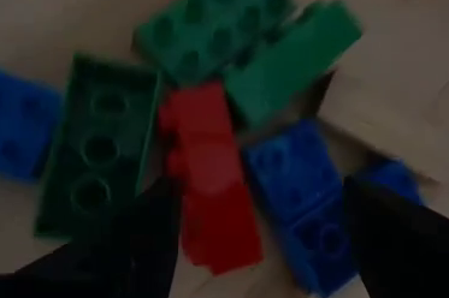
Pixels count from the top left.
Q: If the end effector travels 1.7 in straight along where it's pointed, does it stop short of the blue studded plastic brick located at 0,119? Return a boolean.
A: false
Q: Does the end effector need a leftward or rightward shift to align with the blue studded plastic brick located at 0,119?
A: left
